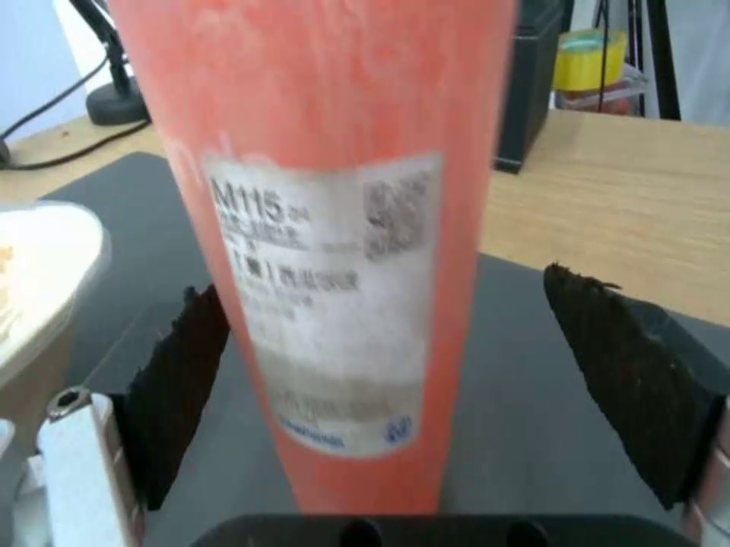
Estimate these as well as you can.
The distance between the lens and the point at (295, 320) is seven centimetres.
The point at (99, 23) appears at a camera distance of fifty-five centimetres.
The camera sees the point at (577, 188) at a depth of thirty-one centimetres.
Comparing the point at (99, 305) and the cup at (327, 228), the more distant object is the point at (99, 305).
